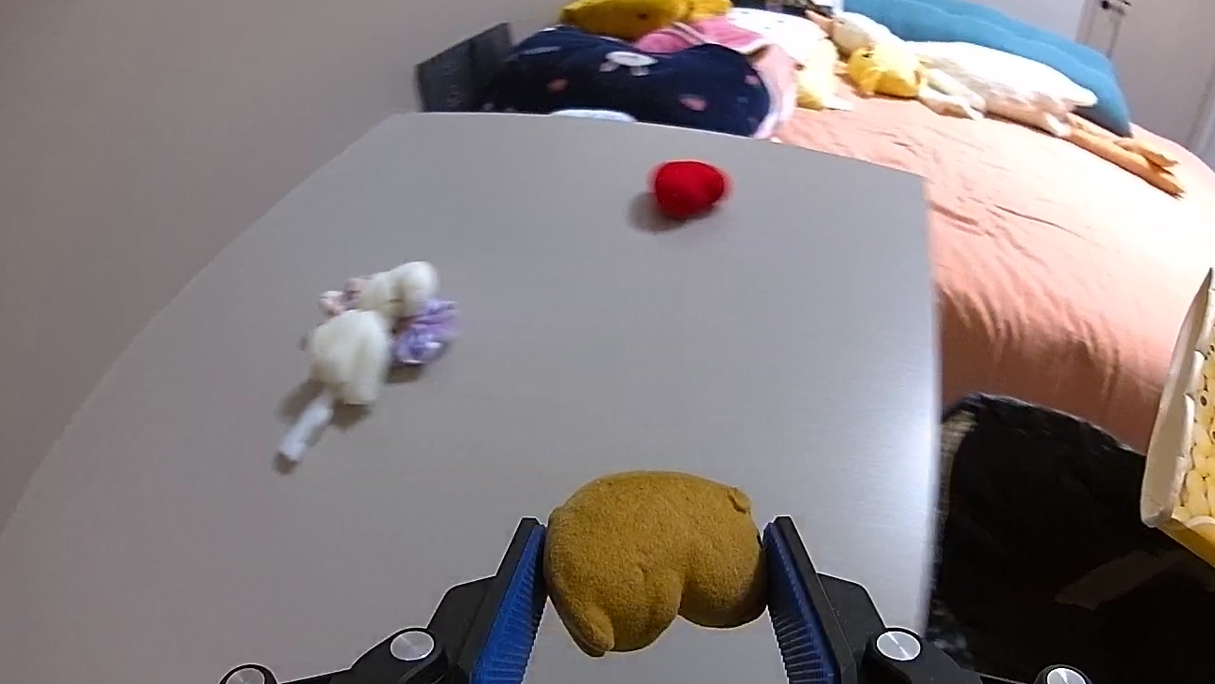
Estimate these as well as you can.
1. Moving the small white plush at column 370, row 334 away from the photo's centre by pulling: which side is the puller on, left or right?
left
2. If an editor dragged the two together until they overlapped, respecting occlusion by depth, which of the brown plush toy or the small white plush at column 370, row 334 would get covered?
the small white plush
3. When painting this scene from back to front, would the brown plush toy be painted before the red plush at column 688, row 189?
no
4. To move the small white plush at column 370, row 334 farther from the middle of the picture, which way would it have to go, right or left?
left
